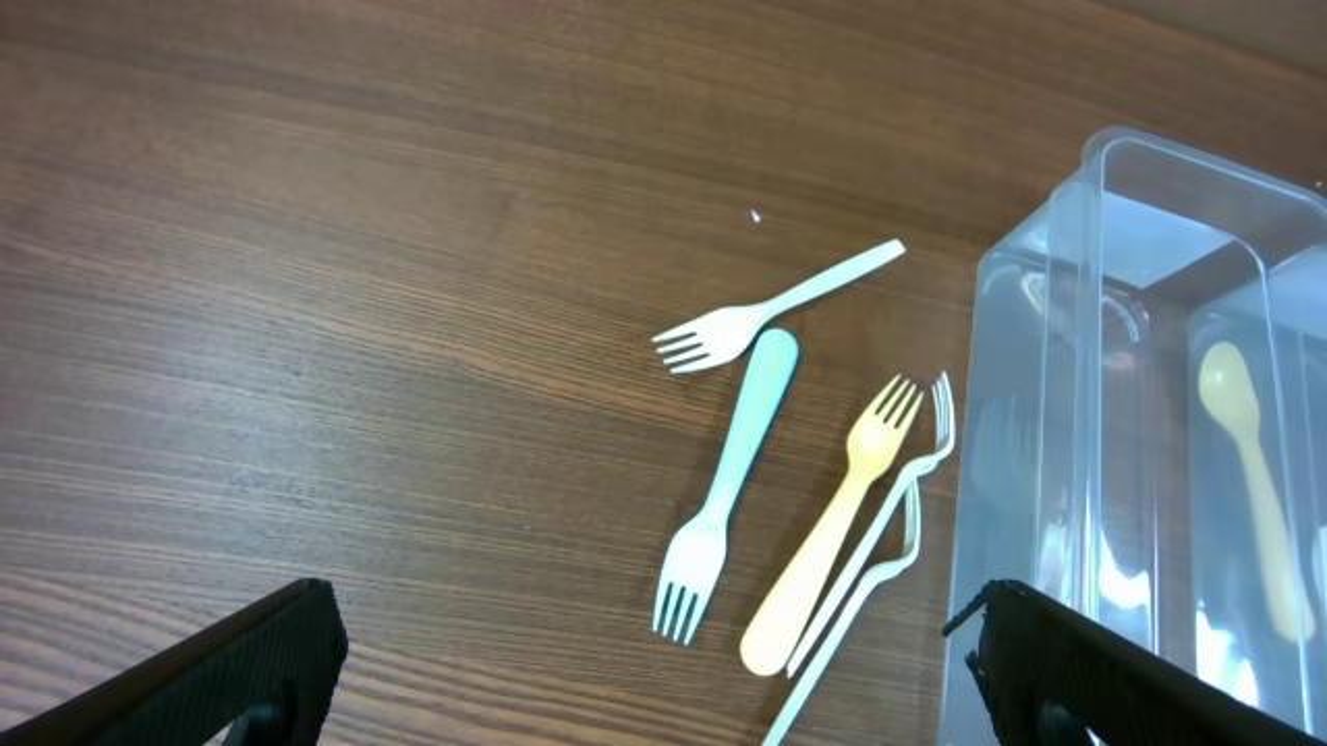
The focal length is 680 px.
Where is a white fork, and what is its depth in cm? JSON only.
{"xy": [701, 342], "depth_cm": 33.7}
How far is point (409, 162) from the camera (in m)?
0.342
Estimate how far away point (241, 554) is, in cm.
27.3
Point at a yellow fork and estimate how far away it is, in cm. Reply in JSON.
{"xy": [882, 425], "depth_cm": 33.8}
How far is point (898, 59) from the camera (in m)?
0.425
